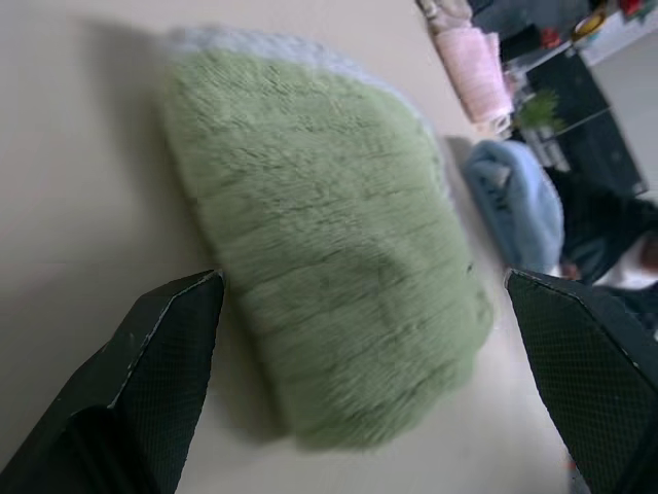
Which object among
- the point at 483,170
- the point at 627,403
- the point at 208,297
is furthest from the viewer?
the point at 483,170

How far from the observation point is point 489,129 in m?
0.61

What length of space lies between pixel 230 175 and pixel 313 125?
0.106ft

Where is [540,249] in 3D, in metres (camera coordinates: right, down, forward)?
(0.196, -0.002, 0.378)

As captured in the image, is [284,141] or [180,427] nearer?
[180,427]

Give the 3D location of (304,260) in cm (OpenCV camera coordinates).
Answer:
(-0.6, 0.2, 9.3)

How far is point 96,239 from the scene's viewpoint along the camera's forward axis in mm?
86

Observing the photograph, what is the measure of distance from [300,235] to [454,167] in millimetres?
330

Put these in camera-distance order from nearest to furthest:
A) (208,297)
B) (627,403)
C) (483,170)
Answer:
(627,403) → (208,297) → (483,170)

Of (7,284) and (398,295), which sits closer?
(7,284)

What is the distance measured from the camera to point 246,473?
87mm

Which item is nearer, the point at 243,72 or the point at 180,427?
the point at 180,427

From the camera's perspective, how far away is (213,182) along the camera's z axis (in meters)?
0.10

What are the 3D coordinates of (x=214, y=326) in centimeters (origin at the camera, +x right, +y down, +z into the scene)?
(-2.4, 1.6, 8.6)

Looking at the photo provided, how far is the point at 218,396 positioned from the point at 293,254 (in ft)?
0.12

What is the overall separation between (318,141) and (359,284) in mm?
41

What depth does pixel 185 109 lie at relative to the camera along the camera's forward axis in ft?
0.32

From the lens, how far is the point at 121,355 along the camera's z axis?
62 mm

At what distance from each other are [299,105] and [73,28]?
2.30 inches

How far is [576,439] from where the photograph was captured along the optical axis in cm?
7.4

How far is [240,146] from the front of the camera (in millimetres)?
95

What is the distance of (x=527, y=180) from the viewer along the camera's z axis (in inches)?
14.90
